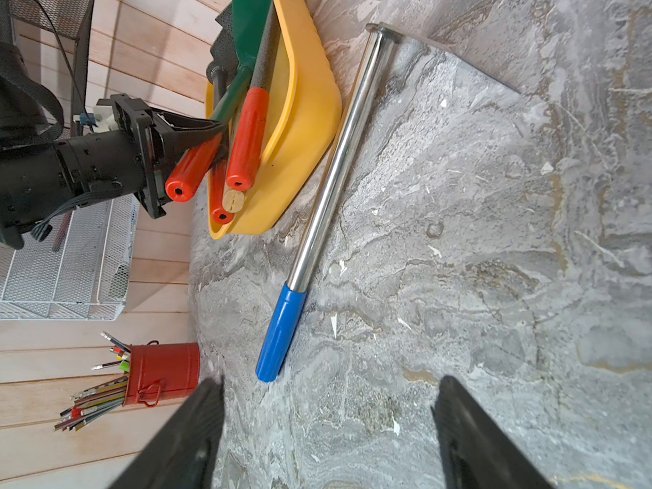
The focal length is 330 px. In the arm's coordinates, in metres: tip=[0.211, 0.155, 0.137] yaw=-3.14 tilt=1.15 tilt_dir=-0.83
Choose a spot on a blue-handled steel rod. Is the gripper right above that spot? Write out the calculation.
Blue-handled steel rod: at (324, 204)
Spot straight below the gripper: (552, 362)
Error right in the picture ≈ -0.174 m
Error up in the picture ≈ 0.115 m
Picture right, in the arm's axes = (cos(yaw), sin(yaw)) = (cos(-3.14), sin(-3.14)) = (-1.000, -0.002)
Picture up, in the arm's axes = (-sin(yaw), cos(yaw)) = (0.002, -1.000)
Move = error right × picture right + error up × picture up = -0.174 × (-1.000, -0.002) + 0.115 × (0.002, -1.000) = (0.174, -0.115) m
Goal = tip + move = (0.211, 0.155) + (0.174, -0.115) = (0.385, 0.040) m
Distance to move = √(0.174² + (-0.115)²) = 0.209 m
Lined up (within 0.02 m)? 0.209 ≥ 0.02, so no
